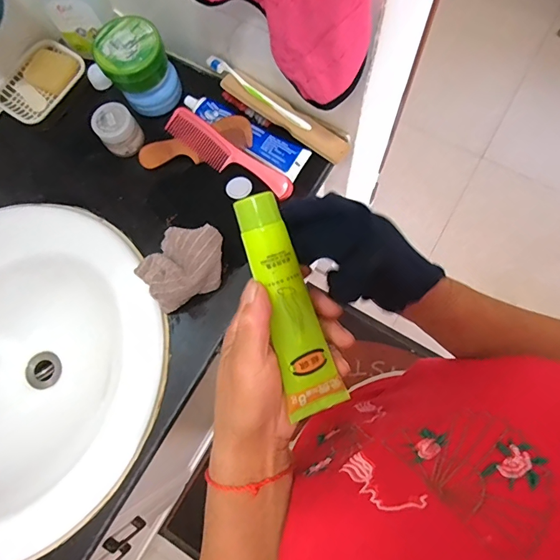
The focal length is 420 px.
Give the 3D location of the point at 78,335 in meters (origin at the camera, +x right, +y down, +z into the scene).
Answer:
(-0.356, 0.098, 0.749)

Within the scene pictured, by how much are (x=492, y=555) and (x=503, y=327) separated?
182 millimetres

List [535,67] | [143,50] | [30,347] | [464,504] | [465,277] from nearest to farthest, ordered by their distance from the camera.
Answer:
[464,504] → [143,50] → [30,347] → [465,277] → [535,67]

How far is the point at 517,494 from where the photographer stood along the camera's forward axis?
202 millimetres

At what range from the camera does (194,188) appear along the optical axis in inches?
24.90

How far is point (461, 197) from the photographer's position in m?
1.496

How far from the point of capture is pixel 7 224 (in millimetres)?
640

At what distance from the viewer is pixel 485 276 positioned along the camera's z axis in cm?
142.9

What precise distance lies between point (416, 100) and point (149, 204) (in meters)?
1.251

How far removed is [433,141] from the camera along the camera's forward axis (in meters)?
1.537

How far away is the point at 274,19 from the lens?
0.444 metres

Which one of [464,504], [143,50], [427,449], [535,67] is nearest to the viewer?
[464,504]

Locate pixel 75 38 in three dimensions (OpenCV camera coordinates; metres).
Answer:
(-0.327, -0.385, 0.679)

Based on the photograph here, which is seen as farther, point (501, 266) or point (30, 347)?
point (501, 266)

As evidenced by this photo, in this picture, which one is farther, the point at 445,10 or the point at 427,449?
the point at 445,10

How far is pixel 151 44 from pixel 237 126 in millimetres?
154

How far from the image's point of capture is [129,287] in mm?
594

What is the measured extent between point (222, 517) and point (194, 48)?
0.654 m

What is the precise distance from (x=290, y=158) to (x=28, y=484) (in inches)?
25.34

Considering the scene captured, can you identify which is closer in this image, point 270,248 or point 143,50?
point 270,248

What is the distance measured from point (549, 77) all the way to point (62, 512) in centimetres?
193.6

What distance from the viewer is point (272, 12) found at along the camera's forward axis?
1.440 feet

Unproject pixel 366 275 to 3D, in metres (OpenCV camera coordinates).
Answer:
(0.061, -0.003, 0.297)
